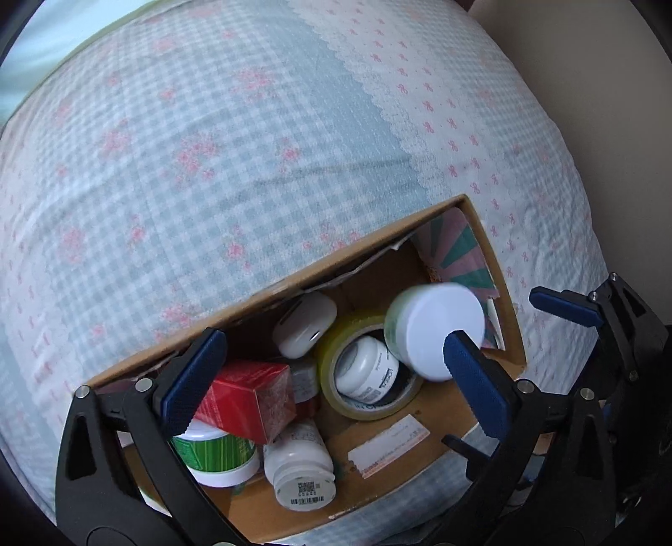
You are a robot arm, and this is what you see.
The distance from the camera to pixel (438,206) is 15 centimetres.
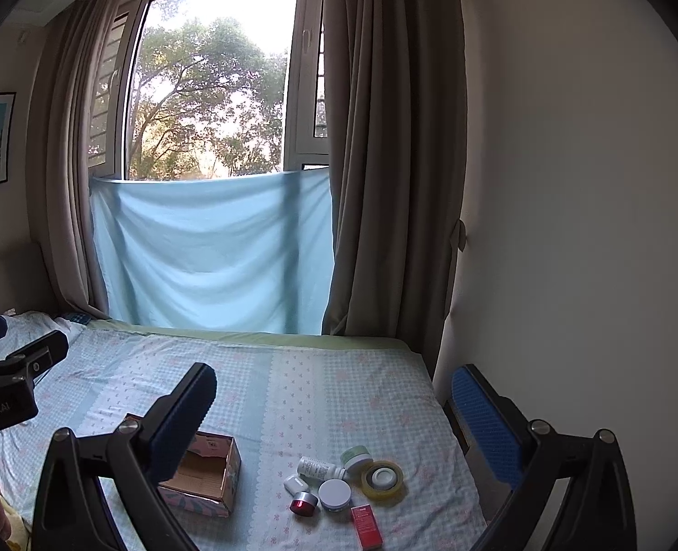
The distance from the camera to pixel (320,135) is 105 centimetres.
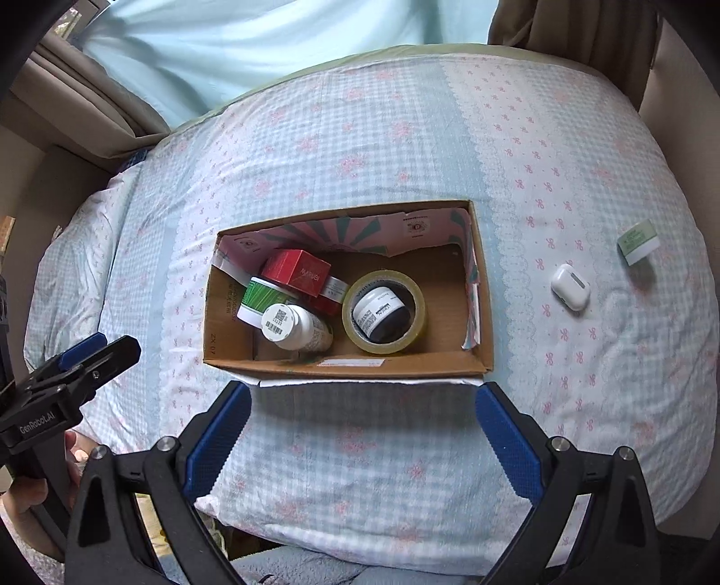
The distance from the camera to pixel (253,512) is 33 centimetres.
